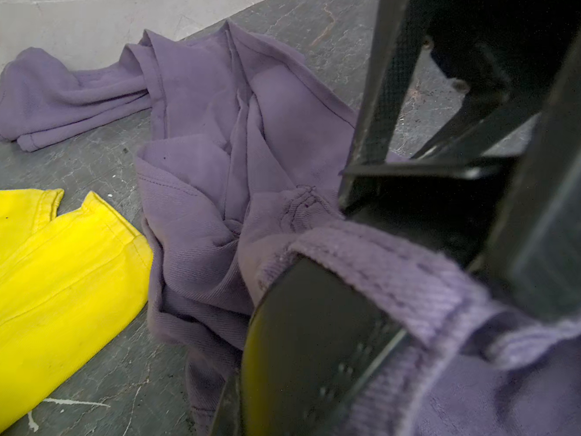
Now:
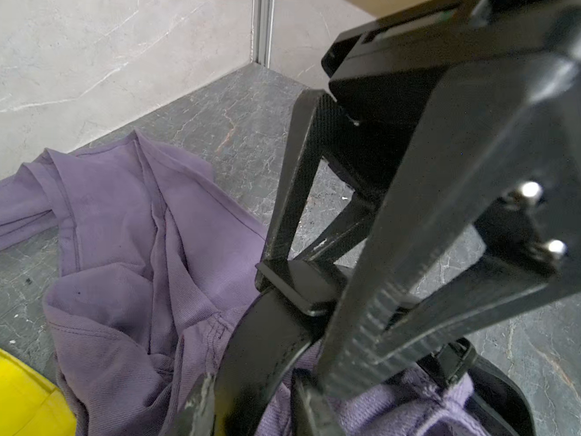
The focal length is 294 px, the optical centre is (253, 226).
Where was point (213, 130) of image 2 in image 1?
[309, 24]
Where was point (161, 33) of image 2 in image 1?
out of view
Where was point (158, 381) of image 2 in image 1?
[229, 234]
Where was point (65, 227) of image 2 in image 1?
[158, 107]
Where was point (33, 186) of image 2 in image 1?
[133, 68]
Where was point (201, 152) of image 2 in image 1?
[294, 46]
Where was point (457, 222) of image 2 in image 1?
moved
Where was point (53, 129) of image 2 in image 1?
[153, 20]
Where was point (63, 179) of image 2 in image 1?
[158, 59]
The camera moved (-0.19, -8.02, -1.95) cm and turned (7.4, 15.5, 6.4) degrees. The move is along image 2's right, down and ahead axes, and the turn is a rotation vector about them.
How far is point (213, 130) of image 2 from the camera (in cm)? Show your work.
In image 1: (309, 24)
Lens distortion: small, but non-square pixels can throw off triangulation
Depth ~ 53.9 cm
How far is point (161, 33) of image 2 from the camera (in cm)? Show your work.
In image 1: out of view, so can't triangulate
Depth ~ 52.5 cm
